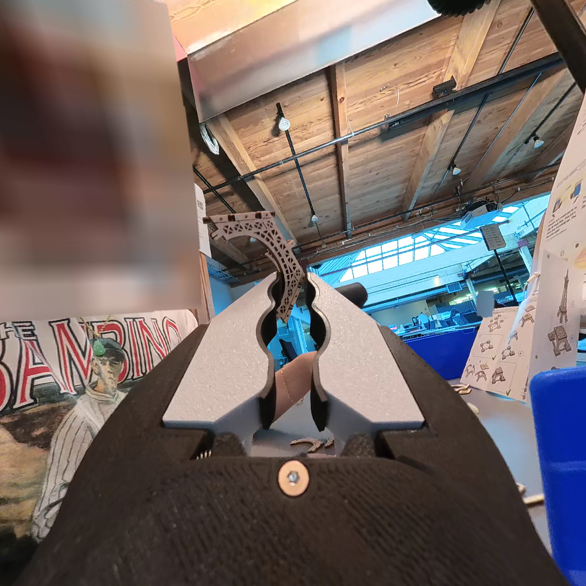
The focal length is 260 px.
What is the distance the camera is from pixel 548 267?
0.926 ft

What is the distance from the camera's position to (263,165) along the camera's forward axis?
3.566m

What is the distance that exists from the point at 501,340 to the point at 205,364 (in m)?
0.558

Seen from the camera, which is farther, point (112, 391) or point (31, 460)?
point (112, 391)

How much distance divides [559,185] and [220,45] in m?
2.089

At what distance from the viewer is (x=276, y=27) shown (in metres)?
1.640

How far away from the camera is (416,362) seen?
3.11 inches

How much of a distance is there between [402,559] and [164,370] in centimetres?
6.8

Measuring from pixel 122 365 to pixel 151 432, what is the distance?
29.2 cm

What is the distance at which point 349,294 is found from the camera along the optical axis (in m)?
0.286

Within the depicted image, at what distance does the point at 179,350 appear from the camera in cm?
8.3

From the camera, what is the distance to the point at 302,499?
0.046 meters

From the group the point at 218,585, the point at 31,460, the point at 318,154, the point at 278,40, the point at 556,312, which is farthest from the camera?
the point at 318,154

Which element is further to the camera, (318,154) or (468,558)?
(318,154)

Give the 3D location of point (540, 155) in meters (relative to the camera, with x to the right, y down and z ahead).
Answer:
(4.584, -2.543, 4.851)

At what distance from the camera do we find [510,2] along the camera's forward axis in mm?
2361

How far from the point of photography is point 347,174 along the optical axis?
372.3 centimetres

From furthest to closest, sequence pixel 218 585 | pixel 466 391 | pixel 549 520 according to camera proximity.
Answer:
pixel 466 391 → pixel 549 520 → pixel 218 585

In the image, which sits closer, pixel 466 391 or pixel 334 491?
pixel 334 491

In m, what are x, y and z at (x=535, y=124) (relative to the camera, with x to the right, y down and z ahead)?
(3.717, -2.579, 4.031)

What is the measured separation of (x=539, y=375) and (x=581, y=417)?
1.4 cm

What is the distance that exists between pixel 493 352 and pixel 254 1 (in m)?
2.174

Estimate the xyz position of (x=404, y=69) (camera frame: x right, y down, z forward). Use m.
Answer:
(1.155, -2.316, 2.730)
